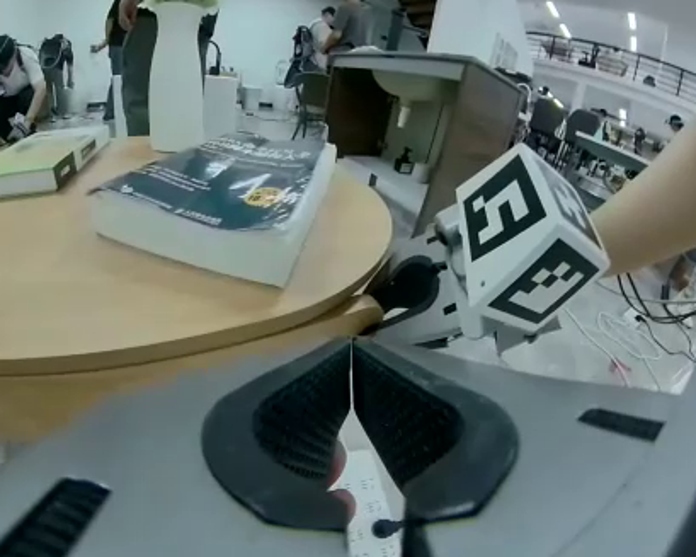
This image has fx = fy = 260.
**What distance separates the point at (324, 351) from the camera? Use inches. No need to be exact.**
around 4 in

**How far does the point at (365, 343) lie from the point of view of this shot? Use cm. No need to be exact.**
around 11 cm

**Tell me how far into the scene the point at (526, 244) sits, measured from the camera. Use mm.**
around 106 mm

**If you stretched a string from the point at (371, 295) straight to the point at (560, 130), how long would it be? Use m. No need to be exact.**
around 3.70 m

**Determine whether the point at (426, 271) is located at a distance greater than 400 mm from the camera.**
no

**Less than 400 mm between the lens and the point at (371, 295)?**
yes

